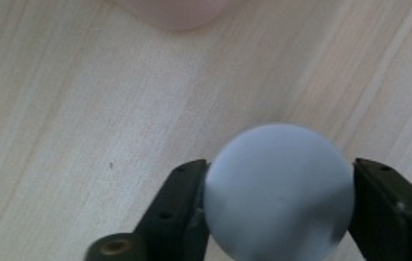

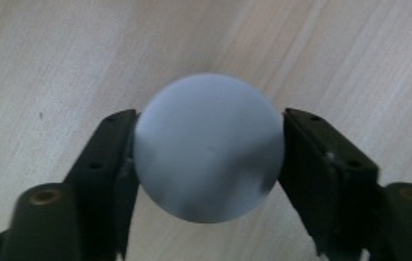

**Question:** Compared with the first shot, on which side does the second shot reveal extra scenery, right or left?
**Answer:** right

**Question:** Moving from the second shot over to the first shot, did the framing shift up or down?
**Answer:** up

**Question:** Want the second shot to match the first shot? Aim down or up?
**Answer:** up

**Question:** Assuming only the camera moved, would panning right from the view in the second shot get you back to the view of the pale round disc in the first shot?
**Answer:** no

